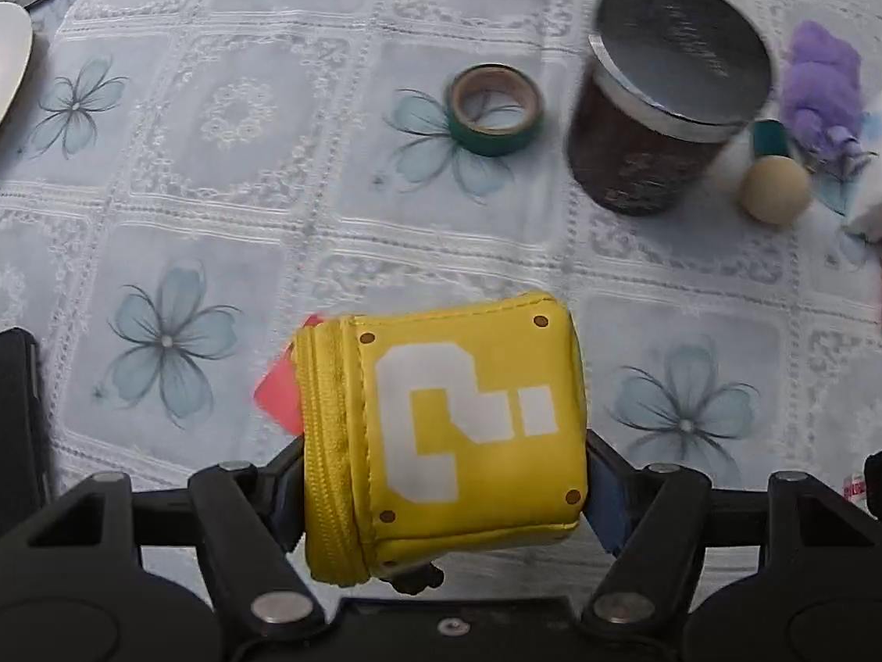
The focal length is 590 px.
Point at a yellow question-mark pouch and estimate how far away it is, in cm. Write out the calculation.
Position in the image: (443, 434)
Edge pixels: (304, 456), (586, 421)
Size in the image = sqrt((586 - 304)^2 + (456 - 421)^2) = 284 px
Actual size ≈ 6.2 cm
Distance from the camera = focal length * actual size / size in the image = 590 * 6.2 / 284 = 12.9 cm
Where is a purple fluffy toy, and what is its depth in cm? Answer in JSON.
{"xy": [822, 87], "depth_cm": 26.9}
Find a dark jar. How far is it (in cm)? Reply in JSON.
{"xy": [665, 98], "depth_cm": 19.6}
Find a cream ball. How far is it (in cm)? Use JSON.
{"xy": [775, 192], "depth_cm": 26.0}
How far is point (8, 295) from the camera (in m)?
0.270
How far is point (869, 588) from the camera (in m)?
0.054
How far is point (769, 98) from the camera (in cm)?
19.9
